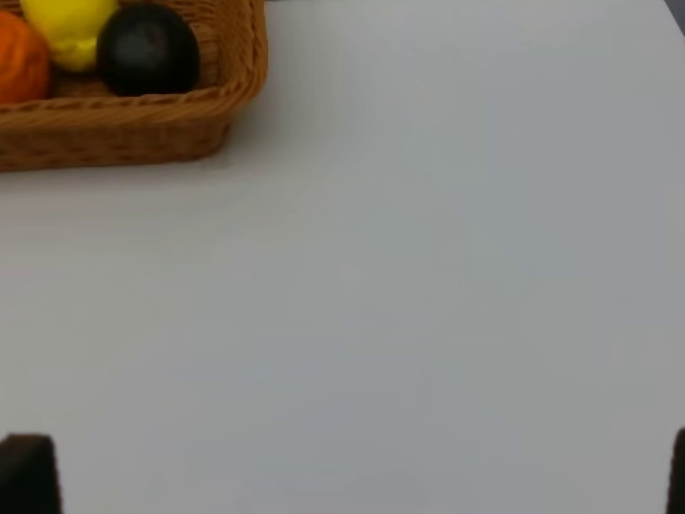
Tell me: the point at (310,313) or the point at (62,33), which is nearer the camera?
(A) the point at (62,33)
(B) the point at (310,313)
(B)

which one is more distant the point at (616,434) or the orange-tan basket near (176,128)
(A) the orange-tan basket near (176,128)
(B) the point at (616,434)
(A)

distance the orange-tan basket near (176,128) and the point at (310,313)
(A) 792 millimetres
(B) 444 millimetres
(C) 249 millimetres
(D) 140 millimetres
(D)

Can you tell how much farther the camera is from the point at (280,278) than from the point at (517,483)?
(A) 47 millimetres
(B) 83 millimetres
(B)

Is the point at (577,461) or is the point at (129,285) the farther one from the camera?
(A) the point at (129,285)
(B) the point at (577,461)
(A)

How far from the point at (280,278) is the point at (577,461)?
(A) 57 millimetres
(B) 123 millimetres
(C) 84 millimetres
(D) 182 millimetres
(D)

